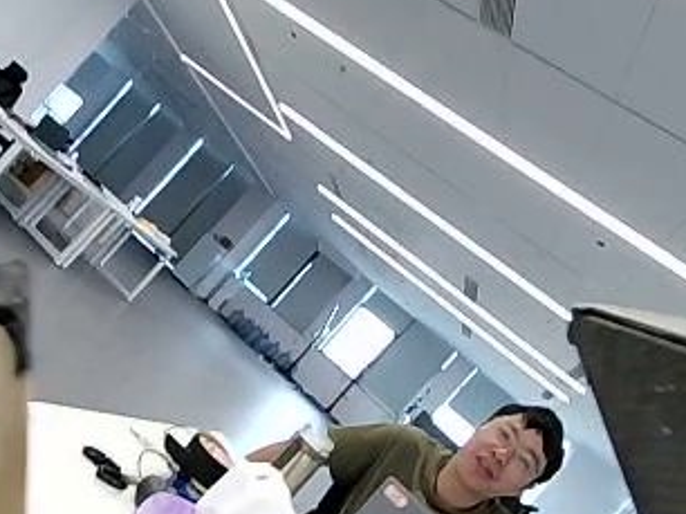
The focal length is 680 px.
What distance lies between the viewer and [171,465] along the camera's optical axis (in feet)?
2.953

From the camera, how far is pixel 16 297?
0.100m

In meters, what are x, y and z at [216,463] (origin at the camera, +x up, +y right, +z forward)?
(-0.270, -0.166, 0.857)

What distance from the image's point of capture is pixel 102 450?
0.780 m

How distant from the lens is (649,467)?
78 millimetres

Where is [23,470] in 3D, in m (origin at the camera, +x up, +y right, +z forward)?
(-0.033, -0.049, 0.099)

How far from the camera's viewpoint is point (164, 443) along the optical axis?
953 millimetres

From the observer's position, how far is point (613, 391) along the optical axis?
3.40 inches

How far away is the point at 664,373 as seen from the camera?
0.076 metres

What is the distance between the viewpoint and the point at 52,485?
0.623m

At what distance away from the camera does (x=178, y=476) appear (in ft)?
2.737
